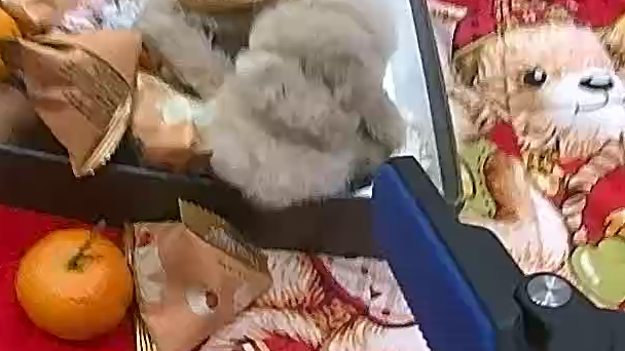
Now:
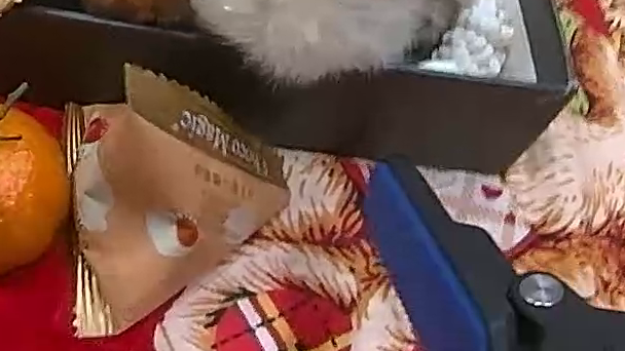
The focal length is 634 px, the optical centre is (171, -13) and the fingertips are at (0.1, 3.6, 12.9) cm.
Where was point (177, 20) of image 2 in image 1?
[201, 172]
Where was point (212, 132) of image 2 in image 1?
[226, 239]
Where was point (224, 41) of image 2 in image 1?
[230, 185]
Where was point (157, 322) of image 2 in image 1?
out of view
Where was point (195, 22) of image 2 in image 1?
[212, 173]
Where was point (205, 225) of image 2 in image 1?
[222, 296]
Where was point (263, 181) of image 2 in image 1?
[256, 270]
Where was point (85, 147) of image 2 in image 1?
[140, 250]
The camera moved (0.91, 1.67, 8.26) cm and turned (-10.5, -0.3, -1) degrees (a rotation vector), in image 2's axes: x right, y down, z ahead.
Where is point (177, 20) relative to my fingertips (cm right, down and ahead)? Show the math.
In image 1: (201, 172)
Lens distortion: too large to triangulate
Depth: about 13.1 cm
Right of the camera = (x - centre x) * depth / focal length = (177 - 171) * 13.1 / 634 = 0.1 cm
Down from the camera = (y - centre y) * depth / focal length = (20 - (-13)) * 13.1 / 634 = 0.7 cm
Offset = (right, down, depth) - fingertips = (0.1, 0.7, 13.1) - (0.1, 3.6, 12.9) = (0.0, -2.9, 0.2) cm
Between the fingers? no
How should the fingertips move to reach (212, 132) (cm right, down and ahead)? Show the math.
In image 1: (226, 239)
Lens distortion: too large to triangulate
Depth: about 12.3 cm
Right of the camera = (x - centre x) * depth / focal length = (212 - 171) * 12.3 / 634 = 0.8 cm
Down from the camera = (y - centre y) * depth / focal length = (132 - (-13)) * 12.3 / 634 = 2.8 cm
Offset = (right, down, depth) - fingertips = (0.8, 2.8, 12.3) - (0.1, 3.6, 12.9) = (0.7, -0.8, -0.6) cm
Between the fingers? yes
